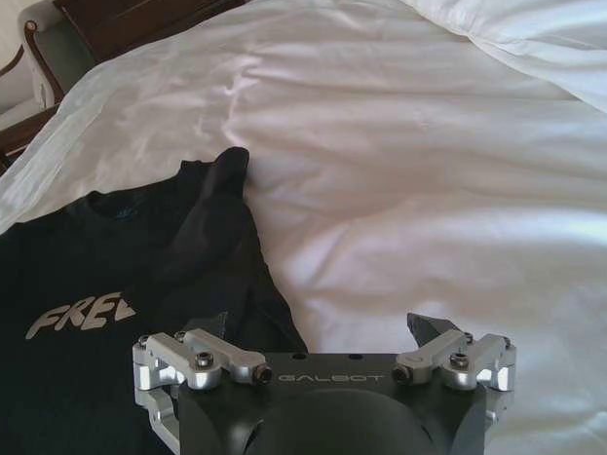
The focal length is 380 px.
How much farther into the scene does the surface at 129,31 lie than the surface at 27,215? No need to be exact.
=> 2.00 meters
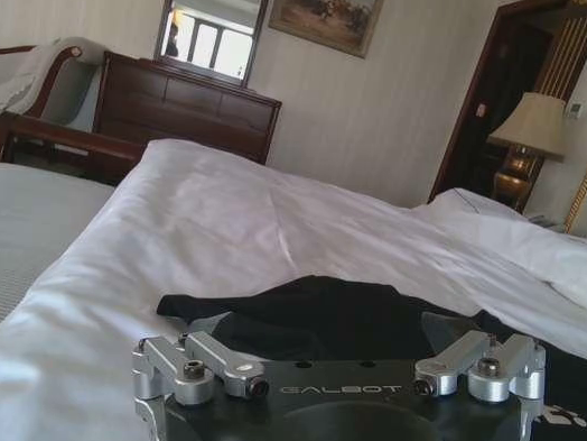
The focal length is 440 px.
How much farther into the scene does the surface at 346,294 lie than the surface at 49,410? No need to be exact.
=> 0.29 meters
